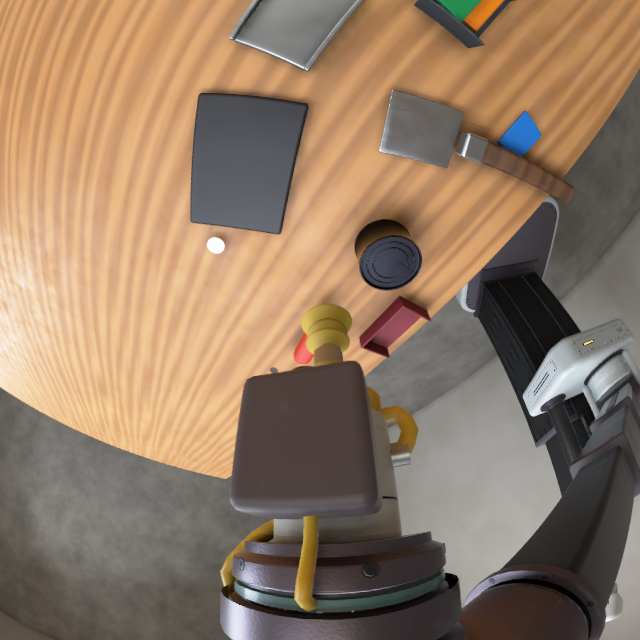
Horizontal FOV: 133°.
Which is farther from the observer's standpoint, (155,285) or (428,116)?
(155,285)

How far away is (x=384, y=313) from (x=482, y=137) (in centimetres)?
27.0

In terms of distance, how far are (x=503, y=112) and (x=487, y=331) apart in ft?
3.454

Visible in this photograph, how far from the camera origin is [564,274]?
4.186ft

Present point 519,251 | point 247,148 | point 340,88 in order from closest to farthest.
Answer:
point 340,88 < point 247,148 < point 519,251

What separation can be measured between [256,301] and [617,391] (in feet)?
2.919

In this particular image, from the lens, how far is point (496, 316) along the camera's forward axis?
94.4 cm

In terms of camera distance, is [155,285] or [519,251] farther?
[519,251]

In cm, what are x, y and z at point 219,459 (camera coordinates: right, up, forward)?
(-38.7, -53.7, 92.3)

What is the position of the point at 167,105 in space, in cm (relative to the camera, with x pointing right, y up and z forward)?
(-15.5, 21.7, 19.0)

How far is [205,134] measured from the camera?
214mm

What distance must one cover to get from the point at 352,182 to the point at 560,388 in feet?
2.351

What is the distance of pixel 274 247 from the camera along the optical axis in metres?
0.322

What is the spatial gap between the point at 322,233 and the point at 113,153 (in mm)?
274

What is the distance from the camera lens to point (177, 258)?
1.060 ft

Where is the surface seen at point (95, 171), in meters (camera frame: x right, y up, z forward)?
(-0.272, 0.180, 0.222)

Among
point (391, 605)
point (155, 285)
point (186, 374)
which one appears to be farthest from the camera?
point (186, 374)

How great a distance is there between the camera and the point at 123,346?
1.463 feet

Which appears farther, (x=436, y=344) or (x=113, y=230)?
(x=436, y=344)

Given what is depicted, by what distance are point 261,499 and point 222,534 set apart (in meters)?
3.057

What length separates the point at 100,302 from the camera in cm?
36.6

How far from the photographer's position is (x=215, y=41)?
0.150 meters

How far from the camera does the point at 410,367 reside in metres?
1.858
